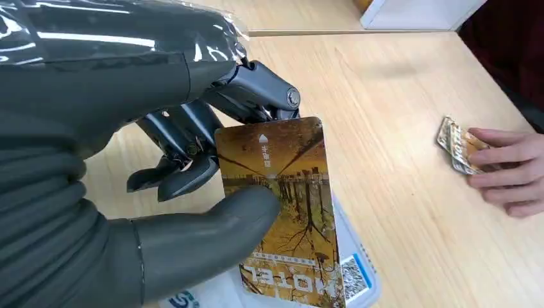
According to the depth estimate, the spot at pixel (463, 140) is 290 millimetres from the camera.
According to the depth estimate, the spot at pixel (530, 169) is 242 millimetres from the camera.
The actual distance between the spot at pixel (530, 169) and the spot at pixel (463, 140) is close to 62 millimetres.
